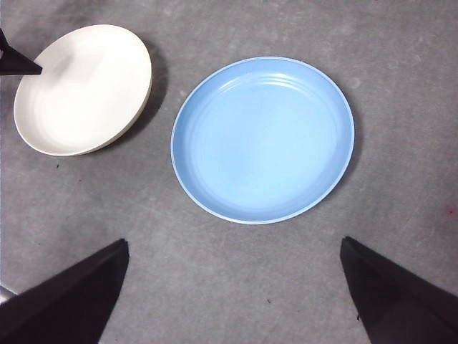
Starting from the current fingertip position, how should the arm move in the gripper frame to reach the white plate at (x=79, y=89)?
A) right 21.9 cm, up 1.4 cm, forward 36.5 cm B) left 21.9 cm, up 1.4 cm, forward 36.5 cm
B
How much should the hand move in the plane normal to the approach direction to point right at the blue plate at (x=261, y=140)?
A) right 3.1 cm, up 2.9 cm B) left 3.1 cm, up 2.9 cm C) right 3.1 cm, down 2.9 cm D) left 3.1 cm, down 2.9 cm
C
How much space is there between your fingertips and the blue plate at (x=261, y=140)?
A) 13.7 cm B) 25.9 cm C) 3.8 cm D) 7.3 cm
B
